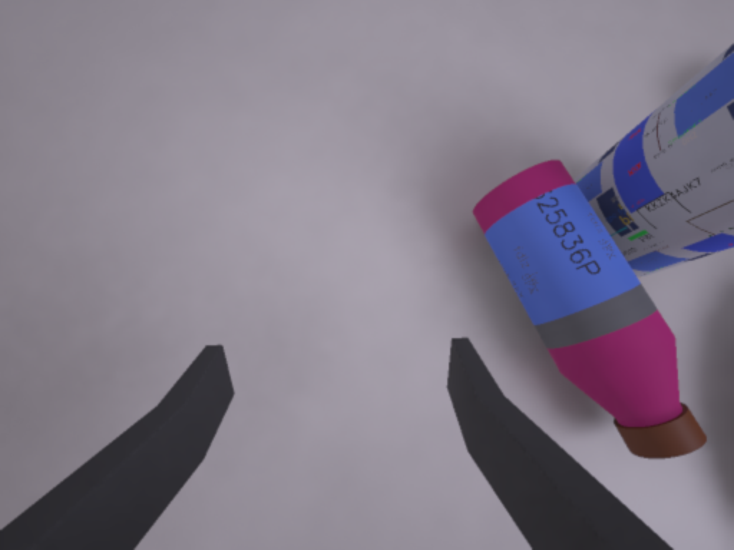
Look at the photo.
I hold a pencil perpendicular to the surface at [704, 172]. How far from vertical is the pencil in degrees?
approximately 90 deg
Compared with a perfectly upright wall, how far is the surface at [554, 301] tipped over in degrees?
approximately 29 deg
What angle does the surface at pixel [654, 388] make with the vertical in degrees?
approximately 61 deg
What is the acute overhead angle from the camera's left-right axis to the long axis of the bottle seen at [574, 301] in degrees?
approximately 67 deg
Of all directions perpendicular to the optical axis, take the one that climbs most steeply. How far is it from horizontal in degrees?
approximately 17 deg
